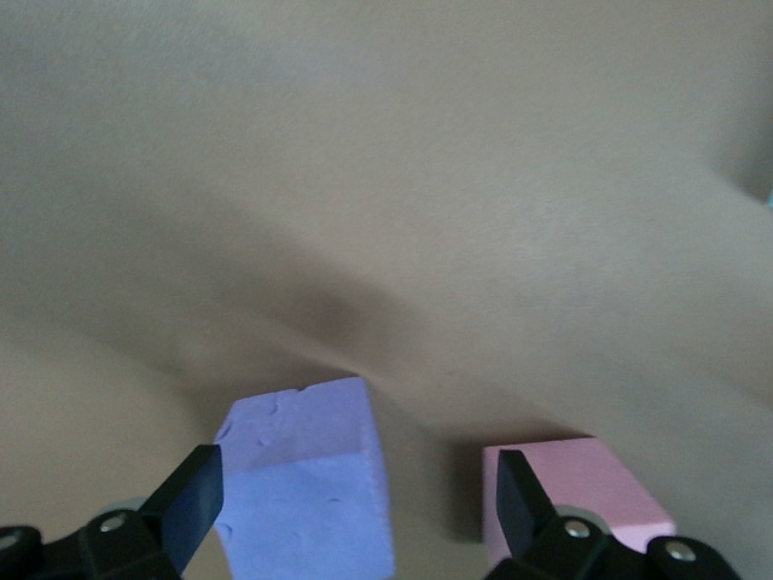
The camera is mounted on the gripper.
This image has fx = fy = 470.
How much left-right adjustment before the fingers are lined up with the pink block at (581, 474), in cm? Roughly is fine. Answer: Seen from the wrist camera, the pink block at (581, 474) is offset from the fingertips by 10 centimeters to the right.
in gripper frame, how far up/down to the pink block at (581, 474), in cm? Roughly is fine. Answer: The gripper's vertical error to the pink block at (581, 474), expressed in its own frame, is 2 centimeters down.
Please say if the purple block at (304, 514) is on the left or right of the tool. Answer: From the hand's current position, the purple block at (304, 514) is to the left.
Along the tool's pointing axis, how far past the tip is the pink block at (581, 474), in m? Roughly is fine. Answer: Along where the gripper points, the separation between its tips and the pink block at (581, 474) is 0.04 meters.
